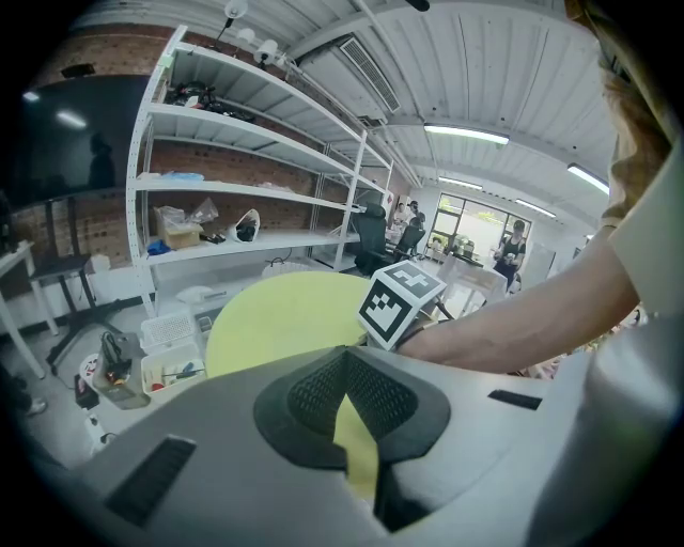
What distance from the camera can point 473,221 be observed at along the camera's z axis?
465.1 centimetres

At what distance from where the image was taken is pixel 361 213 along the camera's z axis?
1766mm

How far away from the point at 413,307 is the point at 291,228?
7.304 feet

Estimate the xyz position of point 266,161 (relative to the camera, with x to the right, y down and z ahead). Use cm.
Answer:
(-85.6, -122.8, 150.1)

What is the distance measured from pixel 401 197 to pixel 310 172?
386.0cm

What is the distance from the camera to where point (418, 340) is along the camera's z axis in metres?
0.158

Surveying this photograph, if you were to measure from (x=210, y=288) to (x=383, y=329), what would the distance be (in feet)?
4.565

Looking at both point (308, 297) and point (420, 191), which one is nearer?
point (308, 297)

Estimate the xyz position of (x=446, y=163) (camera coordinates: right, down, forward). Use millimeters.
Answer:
(2660, -2787, 3300)

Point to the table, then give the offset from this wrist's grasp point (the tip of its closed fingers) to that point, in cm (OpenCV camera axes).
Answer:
(282,322), offset (-14.5, 6.1, 23.3)

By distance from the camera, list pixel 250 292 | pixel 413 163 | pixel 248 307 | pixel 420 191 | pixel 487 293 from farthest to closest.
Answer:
pixel 420 191
pixel 413 163
pixel 487 293
pixel 250 292
pixel 248 307

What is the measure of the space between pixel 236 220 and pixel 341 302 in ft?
5.501

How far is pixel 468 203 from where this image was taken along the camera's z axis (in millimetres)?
4615

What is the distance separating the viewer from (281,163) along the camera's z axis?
1647 millimetres

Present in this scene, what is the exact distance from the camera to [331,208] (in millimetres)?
2583

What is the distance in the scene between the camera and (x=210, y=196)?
3.942 ft

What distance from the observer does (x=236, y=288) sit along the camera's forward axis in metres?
1.278

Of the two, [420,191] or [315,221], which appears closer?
[315,221]
